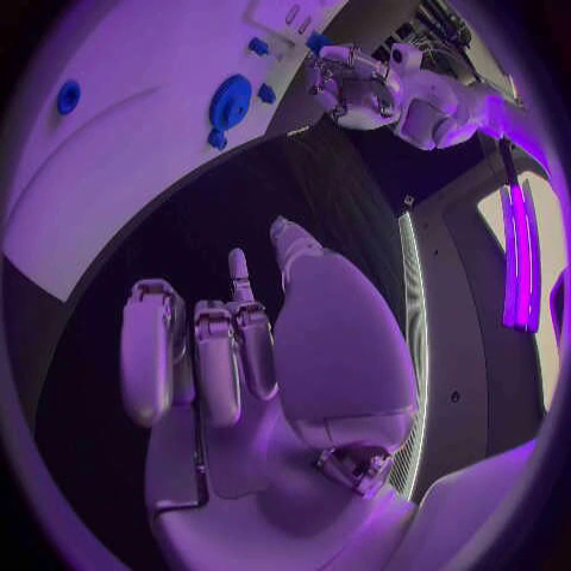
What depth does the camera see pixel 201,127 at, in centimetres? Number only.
13.9
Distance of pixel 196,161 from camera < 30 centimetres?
yes
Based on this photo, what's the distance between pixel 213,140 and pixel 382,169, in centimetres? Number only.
263.3
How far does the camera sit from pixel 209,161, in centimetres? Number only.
20.6
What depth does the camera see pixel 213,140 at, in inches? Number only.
6.4
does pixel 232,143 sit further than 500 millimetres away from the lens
no
